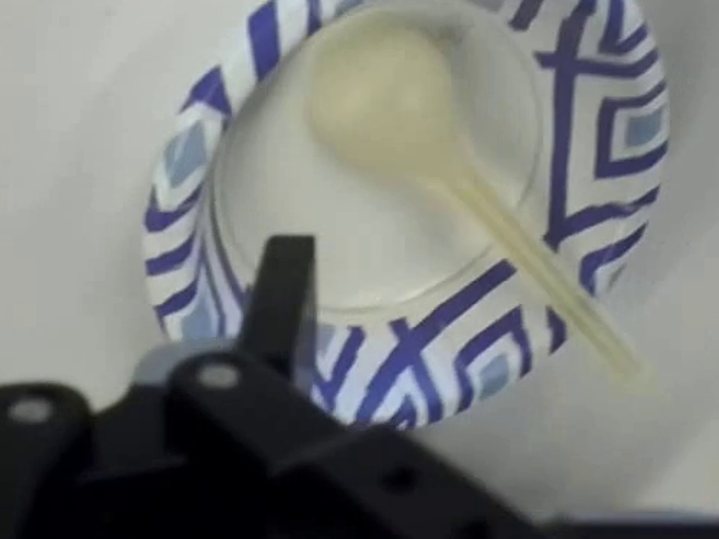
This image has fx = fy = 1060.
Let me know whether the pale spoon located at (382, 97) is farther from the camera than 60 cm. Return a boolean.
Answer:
false
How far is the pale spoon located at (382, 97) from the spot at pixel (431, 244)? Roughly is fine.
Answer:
6 cm
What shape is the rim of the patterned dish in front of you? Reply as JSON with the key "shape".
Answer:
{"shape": "round"}
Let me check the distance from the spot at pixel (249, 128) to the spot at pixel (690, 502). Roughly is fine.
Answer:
29 cm
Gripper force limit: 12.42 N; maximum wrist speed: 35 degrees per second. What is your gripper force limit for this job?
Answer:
My gripper force limit is 12.42 N.
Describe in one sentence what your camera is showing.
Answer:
A pale spoon rests across a white paper bowl or plate with a blue and purple geometric pattern on a light surface, with black gripper parts in the foreground.
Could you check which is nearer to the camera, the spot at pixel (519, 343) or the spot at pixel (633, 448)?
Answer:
the spot at pixel (519, 343)
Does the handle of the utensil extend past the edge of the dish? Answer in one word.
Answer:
Yes
